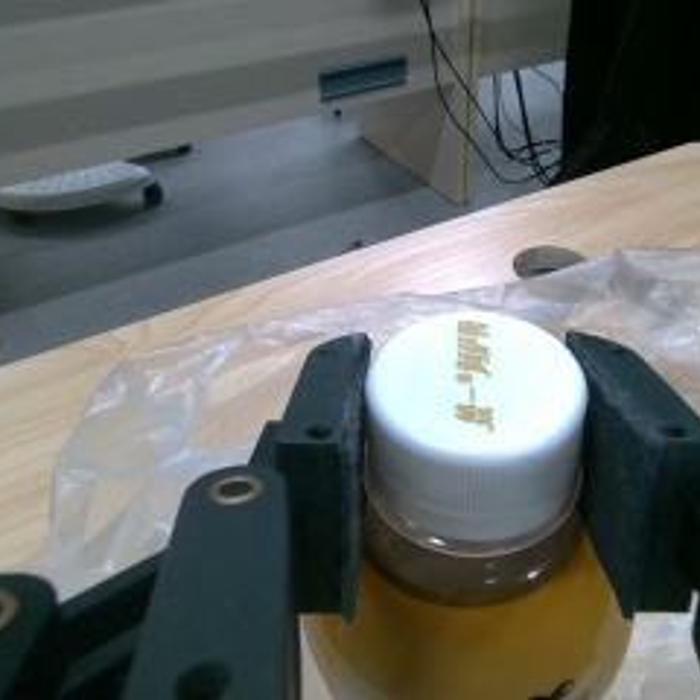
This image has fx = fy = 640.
[request] How wide does the white cap at (473, 383) measure? I need it in cm. A rough figure will do. Say it as you would aloud.
[reply] three centimetres
[request] What's the z-distance of the white cap at (473, 383) from the camera? I need it in cm. A rough figure will do. Say it as you would aloud.
[reply] nine centimetres
